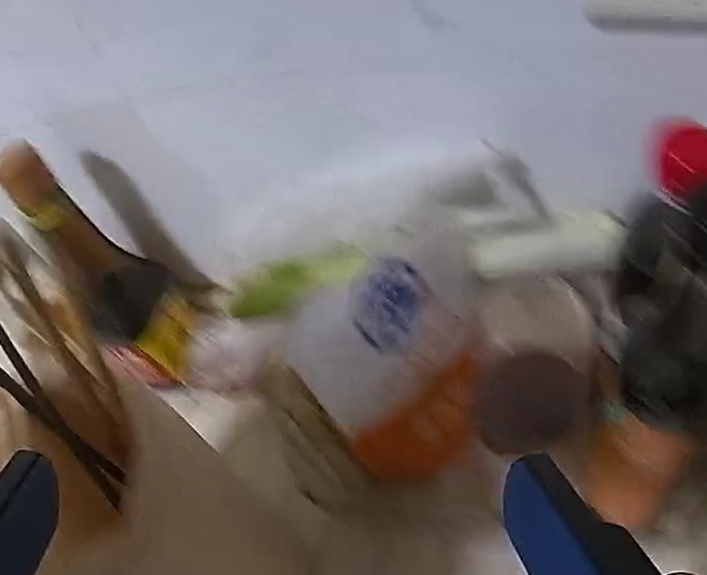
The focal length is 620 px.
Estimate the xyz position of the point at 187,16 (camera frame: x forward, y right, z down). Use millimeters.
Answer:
(298, -84, -143)

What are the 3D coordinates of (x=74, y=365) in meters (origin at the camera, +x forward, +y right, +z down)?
(0.269, -0.129, 0.036)

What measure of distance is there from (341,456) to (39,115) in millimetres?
300

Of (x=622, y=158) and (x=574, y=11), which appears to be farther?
(x=622, y=158)

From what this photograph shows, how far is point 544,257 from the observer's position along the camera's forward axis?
34.4cm

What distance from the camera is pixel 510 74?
0.289 metres

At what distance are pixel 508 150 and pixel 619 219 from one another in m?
0.078

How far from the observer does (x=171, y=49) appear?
31.8 centimetres

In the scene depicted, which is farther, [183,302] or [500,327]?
[183,302]

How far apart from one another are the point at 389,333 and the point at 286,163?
0.134 metres

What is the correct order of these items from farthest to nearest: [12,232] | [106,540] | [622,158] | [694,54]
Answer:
1. [12,232]
2. [622,158]
3. [694,54]
4. [106,540]

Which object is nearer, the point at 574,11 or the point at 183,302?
the point at 574,11

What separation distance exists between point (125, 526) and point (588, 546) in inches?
7.20

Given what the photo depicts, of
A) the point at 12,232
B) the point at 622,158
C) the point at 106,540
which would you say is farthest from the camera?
the point at 12,232

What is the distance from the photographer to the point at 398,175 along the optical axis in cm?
33.6

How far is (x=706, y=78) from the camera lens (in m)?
0.256

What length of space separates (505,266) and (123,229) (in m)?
0.290

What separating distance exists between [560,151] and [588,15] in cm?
8.3

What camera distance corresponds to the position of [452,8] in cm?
26.8

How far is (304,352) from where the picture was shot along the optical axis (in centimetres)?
27.4

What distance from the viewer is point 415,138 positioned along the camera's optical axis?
1.103ft

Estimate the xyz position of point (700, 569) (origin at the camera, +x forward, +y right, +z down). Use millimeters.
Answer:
(312, 217, 169)

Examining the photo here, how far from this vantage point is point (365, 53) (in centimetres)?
29.9
